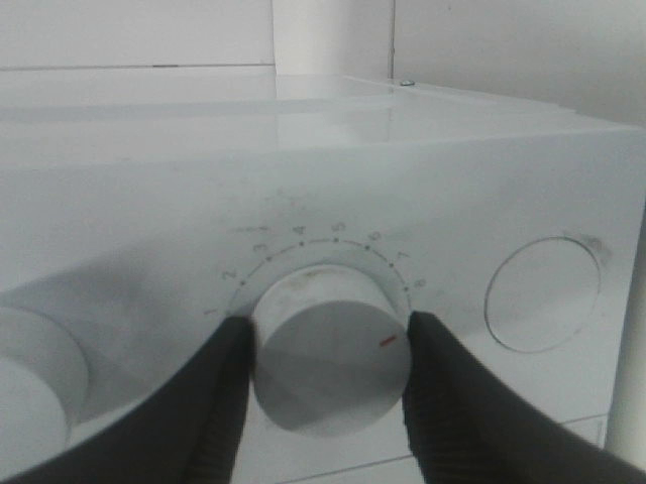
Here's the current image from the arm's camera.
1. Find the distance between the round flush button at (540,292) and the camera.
Approximately 13.9 centimetres.
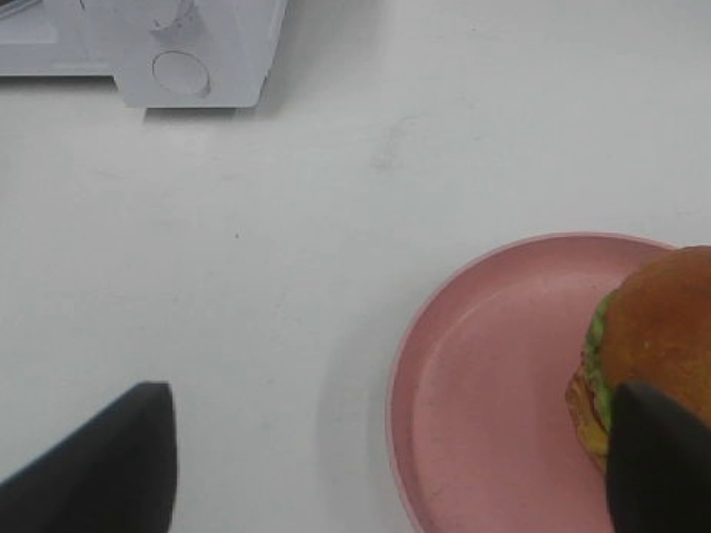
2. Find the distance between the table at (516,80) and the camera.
Approximately 54.3 centimetres.
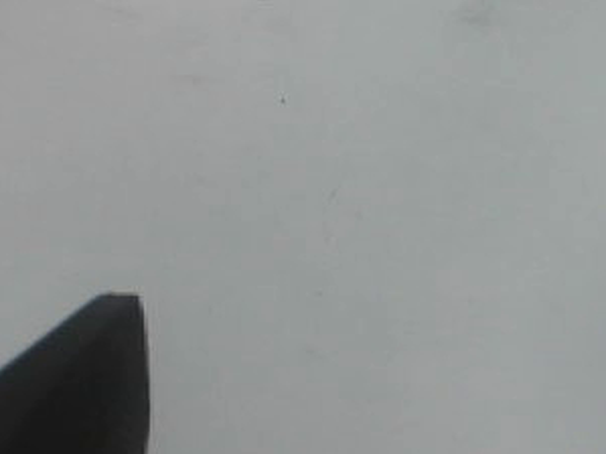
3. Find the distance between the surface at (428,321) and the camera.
Approximately 39.4 centimetres.
